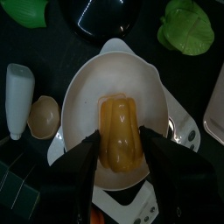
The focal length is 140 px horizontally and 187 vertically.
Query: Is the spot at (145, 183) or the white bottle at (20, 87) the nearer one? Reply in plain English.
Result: The white bottle at (20, 87) is the nearer one.
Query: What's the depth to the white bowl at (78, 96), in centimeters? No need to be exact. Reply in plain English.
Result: 16cm.
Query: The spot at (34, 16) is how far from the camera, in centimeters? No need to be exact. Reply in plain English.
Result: 17cm from the camera.
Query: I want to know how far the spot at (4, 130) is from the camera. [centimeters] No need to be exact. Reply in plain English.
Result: Depth: 20cm.
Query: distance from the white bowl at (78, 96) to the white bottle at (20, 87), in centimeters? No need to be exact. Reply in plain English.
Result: That's roughly 7cm.
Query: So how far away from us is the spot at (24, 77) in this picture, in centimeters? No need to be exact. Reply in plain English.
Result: Somewhere near 16cm.
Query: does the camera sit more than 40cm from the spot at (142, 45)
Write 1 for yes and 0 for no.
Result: 0
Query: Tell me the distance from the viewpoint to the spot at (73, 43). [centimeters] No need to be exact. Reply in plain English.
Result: About 19cm from the camera.
